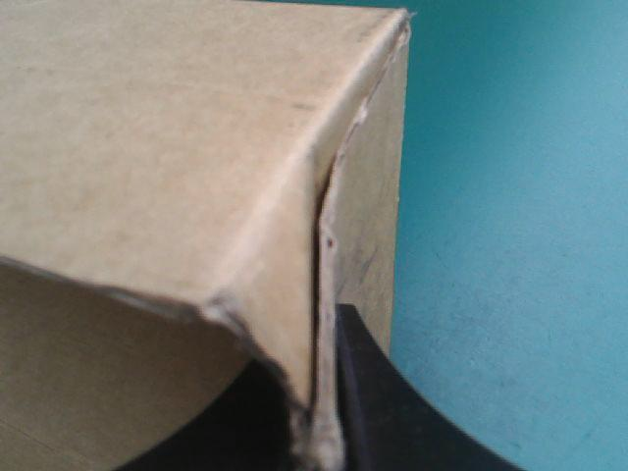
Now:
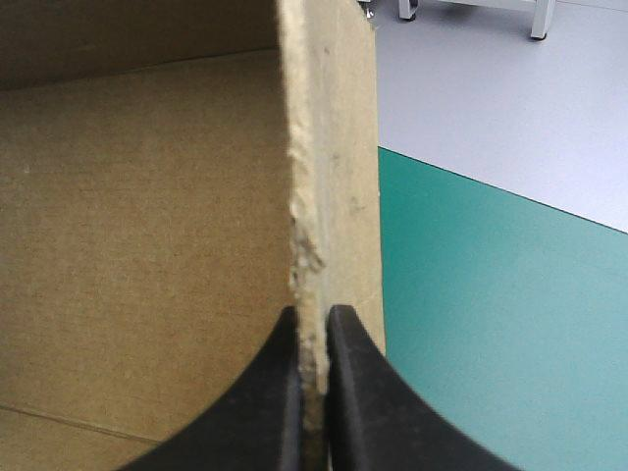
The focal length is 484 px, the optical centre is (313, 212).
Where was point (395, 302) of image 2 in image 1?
[423, 64]
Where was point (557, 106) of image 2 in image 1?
out of view
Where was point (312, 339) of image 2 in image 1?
moved
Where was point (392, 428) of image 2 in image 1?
on the gripper
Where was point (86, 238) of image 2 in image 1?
out of view
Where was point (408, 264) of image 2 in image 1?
[439, 26]
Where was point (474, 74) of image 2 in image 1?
out of view
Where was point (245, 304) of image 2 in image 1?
out of view
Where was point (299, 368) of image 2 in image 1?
on the gripper
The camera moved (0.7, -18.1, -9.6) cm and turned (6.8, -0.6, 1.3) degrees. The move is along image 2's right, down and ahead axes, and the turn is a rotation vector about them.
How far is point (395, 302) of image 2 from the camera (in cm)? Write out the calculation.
Match in image 1: (423, 64)
Lens distortion: small
Corrected for the turn = (423, 64) rotated by (-6.8, 0.6, -1.3) degrees = (422, 122)
Parallax in y = 122 − 302 = -180 px
Pixels from centre = 122 − 212 = -90 px
Depth = (focal length × move down − pixels from centre × move ahead) / parallax = (484 × (-18.1) − (-90) × (-9.6)) / (-180) = (-8760.4 − 864) / (-180) = -9624.4 / (-180) = 53.5 cm
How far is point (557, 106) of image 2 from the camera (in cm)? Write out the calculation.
Match in image 1: out of view, so can't triangulate
Depth by eye ≈ 194.8 cm
